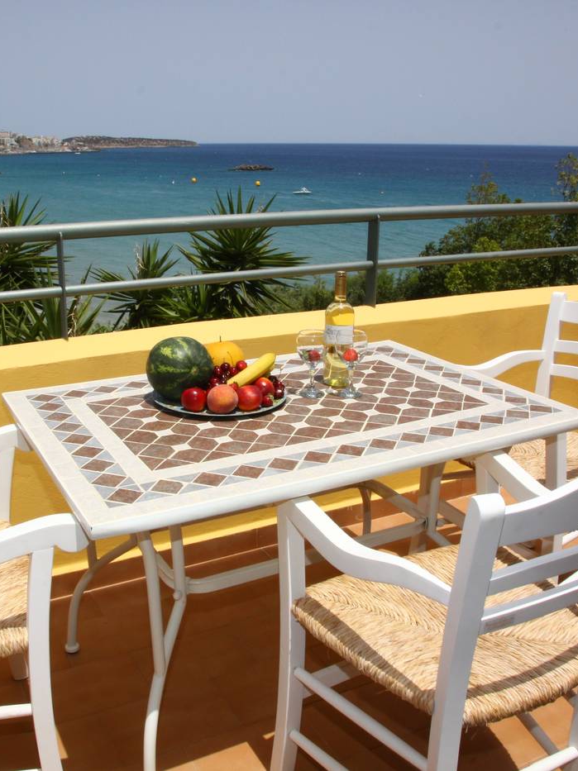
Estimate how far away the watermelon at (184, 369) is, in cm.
180.1
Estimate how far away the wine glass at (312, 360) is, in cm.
208.8
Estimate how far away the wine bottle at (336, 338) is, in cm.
197.8
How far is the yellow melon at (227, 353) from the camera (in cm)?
193.8
